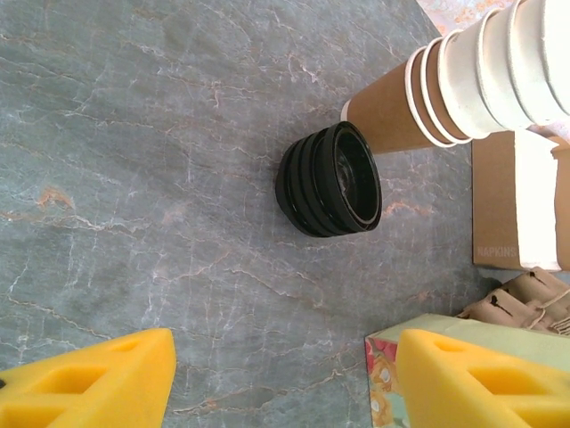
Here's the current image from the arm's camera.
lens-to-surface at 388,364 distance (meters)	0.33
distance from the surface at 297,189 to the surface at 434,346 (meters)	0.20
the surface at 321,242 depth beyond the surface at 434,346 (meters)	0.25
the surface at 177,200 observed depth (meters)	0.26
